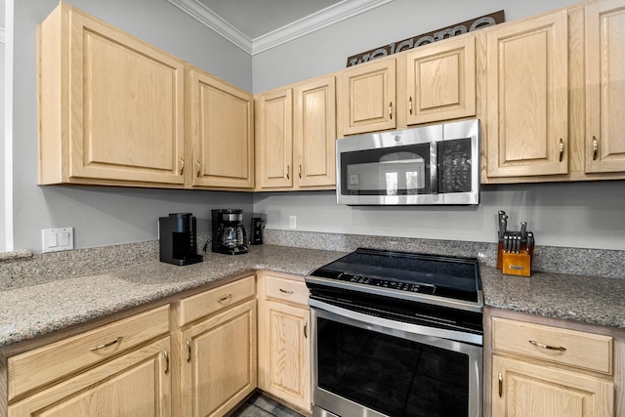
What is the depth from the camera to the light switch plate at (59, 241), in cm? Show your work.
Edges: (41, 240), (73, 240)
Physical size parallel to the image plane ≈ 16.4 cm
Apparent size = 73 - 41 = 32 px
Focal length ≈ 270 px
Depth = focal length × physical size / apparent size = 270 × 16.4 / 32 = 138.4 cm
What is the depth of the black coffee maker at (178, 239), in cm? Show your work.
Edges: (181, 212), (181, 265)
Physical size parallel to the image plane ≈ 33.6 cm
Apparent size = 265 - 212 = 53 px
Depth = focal length × physical size / apparent size = 270 × 33.6 / 53 = 171.2 cm
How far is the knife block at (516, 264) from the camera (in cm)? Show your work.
Edges: (502, 263), (531, 263)
Physical size parallel to the image plane ≈ 15.0 cm
Apparent size = 531 - 502 = 29 px
Depth = focal length × physical size / apparent size = 270 × 15.0 / 29 = 139.7 cm
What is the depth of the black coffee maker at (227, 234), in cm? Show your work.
Edges: (230, 208), (230, 254)
Physical size parallel to the image plane ≈ 35.0 cm
Apparent size = 254 - 208 = 46 px
Depth = focal length × physical size / apparent size = 270 × 35.0 / 46 = 205.4 cm
